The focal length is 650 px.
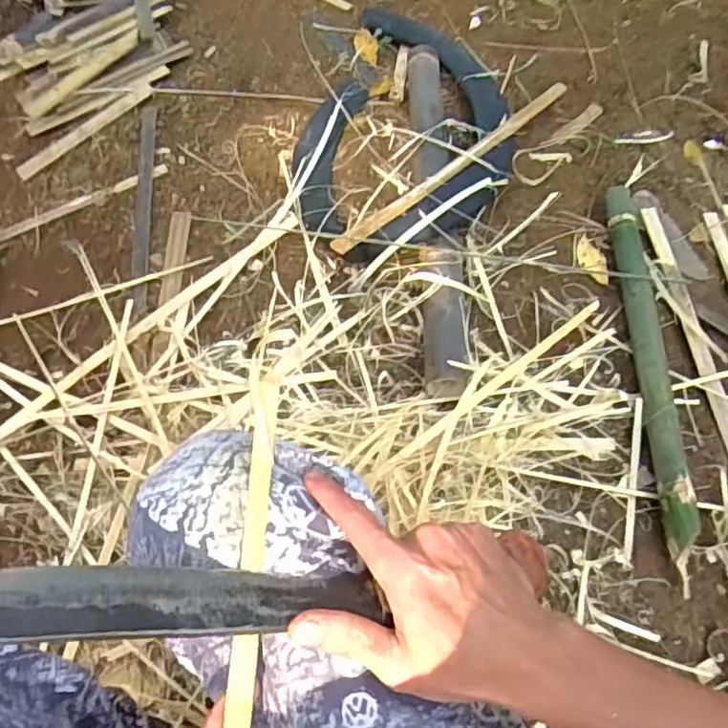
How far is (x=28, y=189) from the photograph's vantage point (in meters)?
1.025

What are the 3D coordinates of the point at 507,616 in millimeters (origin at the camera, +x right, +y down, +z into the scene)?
(77, 135, 347)

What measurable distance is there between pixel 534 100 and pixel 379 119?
0.304 metres

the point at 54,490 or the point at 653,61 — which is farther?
the point at 653,61

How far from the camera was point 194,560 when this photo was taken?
0.353m

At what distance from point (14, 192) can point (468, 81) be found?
0.820 meters

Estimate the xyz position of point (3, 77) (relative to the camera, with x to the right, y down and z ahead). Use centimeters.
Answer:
(-58.9, -46.7, 105.9)

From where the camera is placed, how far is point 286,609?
0.344 metres

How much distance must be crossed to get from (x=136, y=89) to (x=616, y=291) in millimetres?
846

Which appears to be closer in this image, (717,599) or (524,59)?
(717,599)

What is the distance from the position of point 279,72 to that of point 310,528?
1.062m

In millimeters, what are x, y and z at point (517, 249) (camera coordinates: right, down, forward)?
(249, -185, 1052)

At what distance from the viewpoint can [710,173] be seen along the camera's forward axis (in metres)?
1.180

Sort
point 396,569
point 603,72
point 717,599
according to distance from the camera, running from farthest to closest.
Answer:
point 603,72 > point 717,599 > point 396,569

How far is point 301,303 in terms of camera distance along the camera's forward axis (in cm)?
96.7

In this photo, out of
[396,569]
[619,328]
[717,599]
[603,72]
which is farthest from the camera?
[603,72]

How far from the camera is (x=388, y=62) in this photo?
1290 millimetres

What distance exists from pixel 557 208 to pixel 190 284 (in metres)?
0.610

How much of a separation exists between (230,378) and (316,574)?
1.768 feet

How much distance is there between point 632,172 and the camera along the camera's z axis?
116.6 centimetres

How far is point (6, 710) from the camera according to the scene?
1.096 ft

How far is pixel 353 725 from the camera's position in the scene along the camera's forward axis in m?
0.355

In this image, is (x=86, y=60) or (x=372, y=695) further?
(x=86, y=60)
